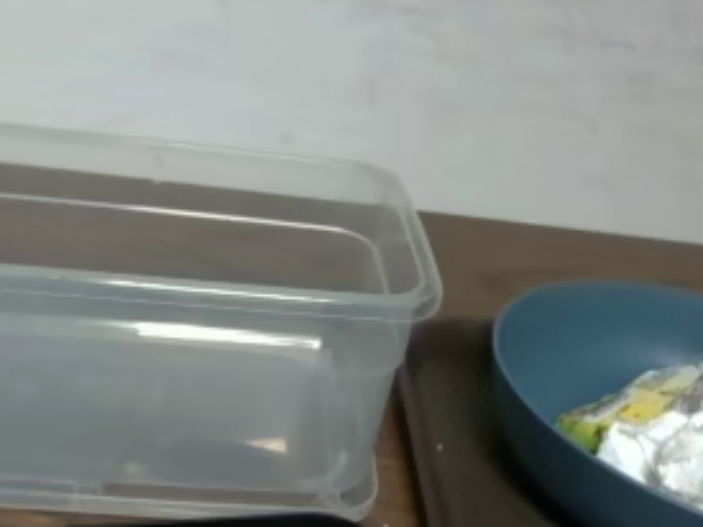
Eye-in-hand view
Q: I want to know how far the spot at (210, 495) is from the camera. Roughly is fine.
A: The depth is 32 cm.
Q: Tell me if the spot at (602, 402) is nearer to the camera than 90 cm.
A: Yes
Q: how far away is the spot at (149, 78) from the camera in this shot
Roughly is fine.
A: Around 56 cm.
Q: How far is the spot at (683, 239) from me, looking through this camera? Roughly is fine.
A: About 66 cm from the camera.
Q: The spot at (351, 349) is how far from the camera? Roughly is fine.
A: It's 29 cm away.
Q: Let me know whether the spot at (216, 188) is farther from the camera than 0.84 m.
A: No
